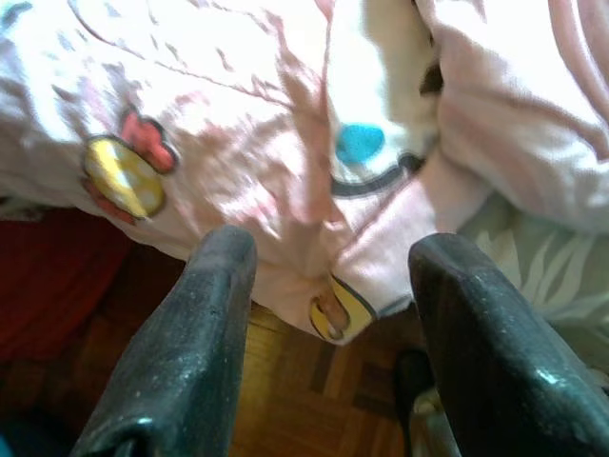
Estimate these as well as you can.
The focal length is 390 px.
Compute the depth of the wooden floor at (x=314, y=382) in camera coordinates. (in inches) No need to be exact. 26
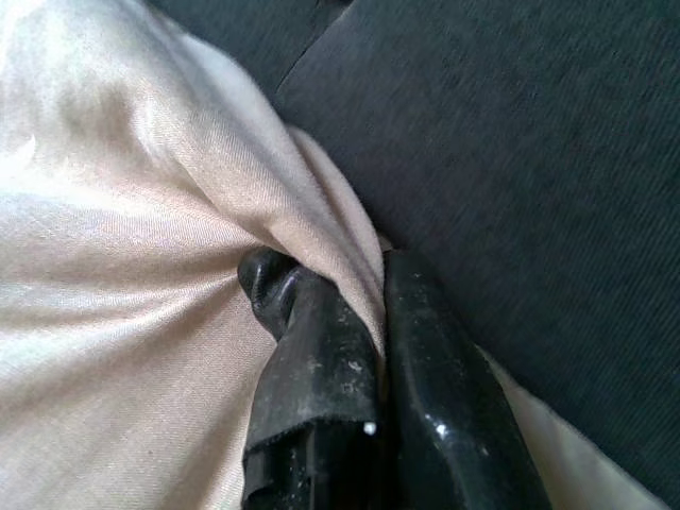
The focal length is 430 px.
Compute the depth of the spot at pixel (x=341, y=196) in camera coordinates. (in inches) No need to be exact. 3
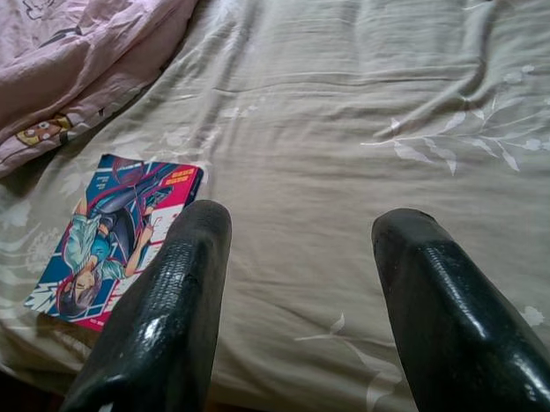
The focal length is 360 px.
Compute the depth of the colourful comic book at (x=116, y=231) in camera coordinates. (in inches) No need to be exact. 17
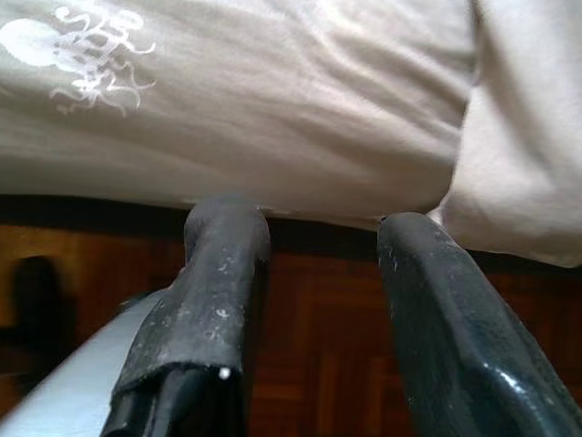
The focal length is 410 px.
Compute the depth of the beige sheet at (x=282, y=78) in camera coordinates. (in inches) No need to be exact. 8
